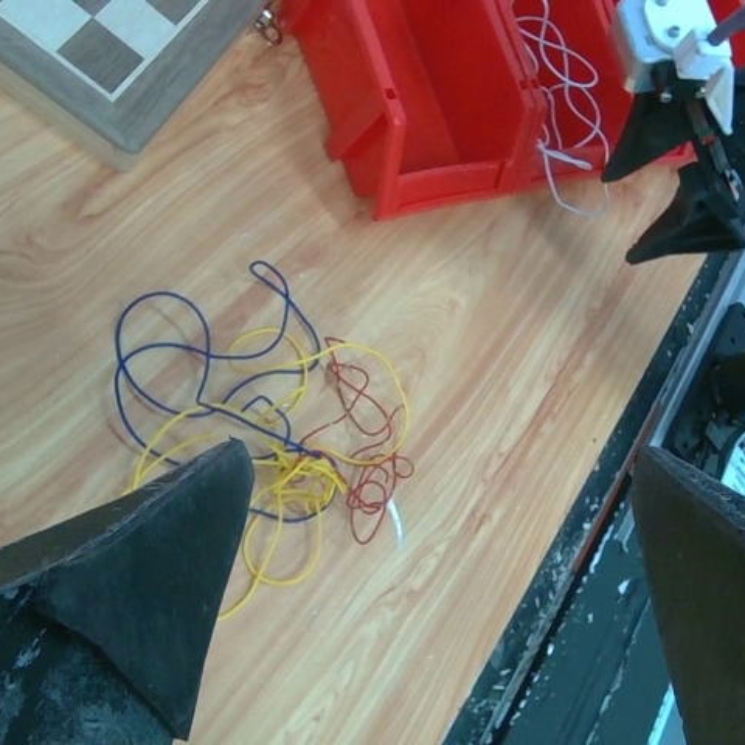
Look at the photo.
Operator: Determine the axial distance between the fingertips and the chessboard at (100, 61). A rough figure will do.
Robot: About 0.26 meters, forward only.
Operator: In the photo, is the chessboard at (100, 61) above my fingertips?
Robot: Yes.
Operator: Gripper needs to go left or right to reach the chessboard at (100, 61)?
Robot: The chessboard at (100, 61)? left.
